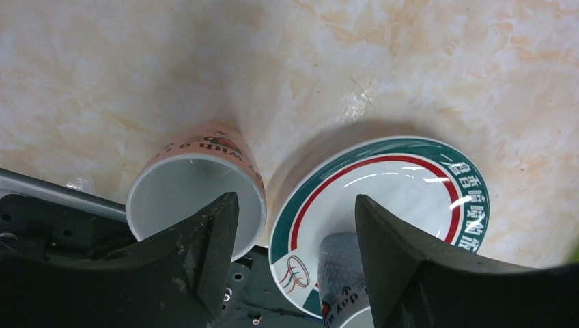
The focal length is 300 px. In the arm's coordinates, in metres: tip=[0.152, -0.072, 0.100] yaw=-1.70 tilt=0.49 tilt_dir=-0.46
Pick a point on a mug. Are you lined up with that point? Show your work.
Mug: pixel (346, 313)
Going straight down, the gripper lands at: (275, 144)
Error right in the picture ≈ 0.034 m
Error up in the picture ≈ -0.085 m
Picture right, in the arm's axes = (cos(yaw), sin(yaw)) = (cos(-1.70), sin(-1.70)) = (-0.129, -0.992)
Picture up, in the arm's axes = (-sin(yaw), cos(yaw)) = (0.992, -0.129)
Move = error right × picture right + error up × picture up = 0.034 × (-0.129, -0.992) + (-0.085) × (0.992, -0.129) = (-0.089, -0.023) m
New position = tip + move = (0.152, -0.072) + (-0.089, -0.023) = (0.063, -0.095) m
Length of the move = √((-0.089)² + (-0.023)²) = 0.092 m
Lined up (within 0.02 m)? 0.092 ≥ 0.02, so no
